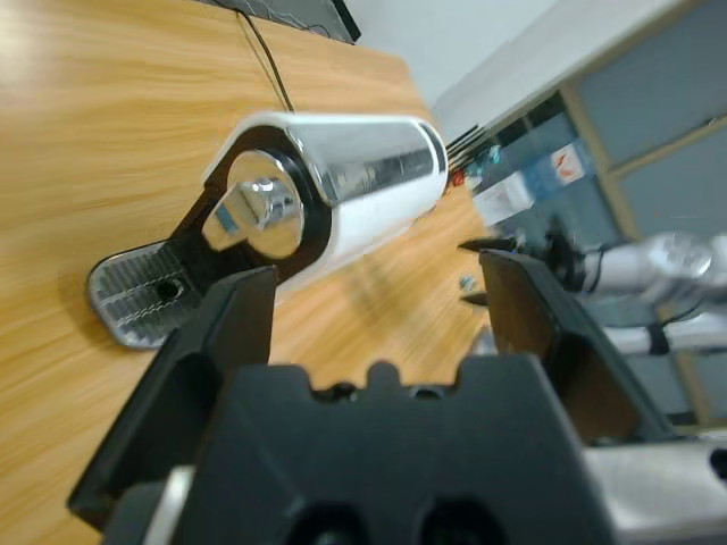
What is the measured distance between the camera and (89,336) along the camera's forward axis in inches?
10.26

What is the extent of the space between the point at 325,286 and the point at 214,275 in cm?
18.9

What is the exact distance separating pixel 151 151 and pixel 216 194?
17.2 centimetres

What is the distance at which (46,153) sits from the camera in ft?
0.91

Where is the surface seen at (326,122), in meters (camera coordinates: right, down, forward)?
(-0.028, -0.110, 0.215)

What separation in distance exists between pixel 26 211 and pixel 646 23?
8.998 ft

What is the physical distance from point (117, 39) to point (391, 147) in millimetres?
347

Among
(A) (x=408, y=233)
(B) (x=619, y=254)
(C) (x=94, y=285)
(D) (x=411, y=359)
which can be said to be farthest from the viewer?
(A) (x=408, y=233)

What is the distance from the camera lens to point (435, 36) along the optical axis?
7.255 ft

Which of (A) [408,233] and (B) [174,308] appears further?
(A) [408,233]

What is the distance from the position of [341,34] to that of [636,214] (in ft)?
7.73

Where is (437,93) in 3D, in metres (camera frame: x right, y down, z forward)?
(0.469, -1.411, 2.369)

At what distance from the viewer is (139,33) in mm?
375

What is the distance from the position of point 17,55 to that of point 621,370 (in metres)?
0.48

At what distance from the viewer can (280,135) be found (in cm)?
19.5

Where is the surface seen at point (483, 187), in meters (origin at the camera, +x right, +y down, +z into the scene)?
(0.820, -0.778, 2.464)

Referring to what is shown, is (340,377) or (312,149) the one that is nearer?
(312,149)

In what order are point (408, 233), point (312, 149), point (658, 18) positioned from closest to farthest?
point (312, 149)
point (408, 233)
point (658, 18)

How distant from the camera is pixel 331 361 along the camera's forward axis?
1.403ft

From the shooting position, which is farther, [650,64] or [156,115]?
[650,64]

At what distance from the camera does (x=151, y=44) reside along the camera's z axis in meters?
0.38

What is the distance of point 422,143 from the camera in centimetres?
30.0

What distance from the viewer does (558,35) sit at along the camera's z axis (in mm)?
1954
